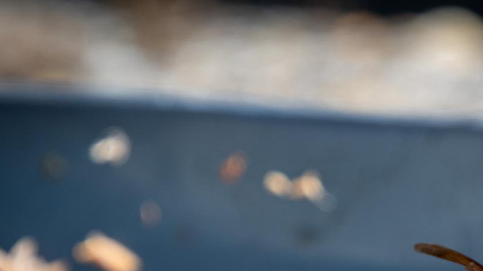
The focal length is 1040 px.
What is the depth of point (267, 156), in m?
0.181
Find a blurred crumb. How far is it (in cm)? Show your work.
Pixel: (300, 188)
Edge pixels: (263, 177), (336, 198)
Size in pixels = √((336 - 263)² + (198 - 177)²) = 76 px
Real size ≈ 1.3 cm
Distance from the camera = focal length × real size / size in pixels = 1040 × 1.3 / 76 = 17.8 cm
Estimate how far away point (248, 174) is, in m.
0.181
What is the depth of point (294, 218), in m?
0.180
